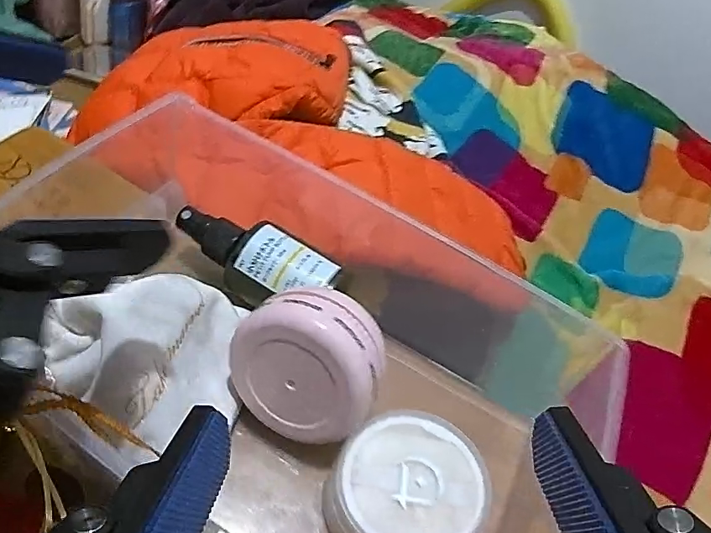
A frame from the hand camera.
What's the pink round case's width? About 62 millimeters across.
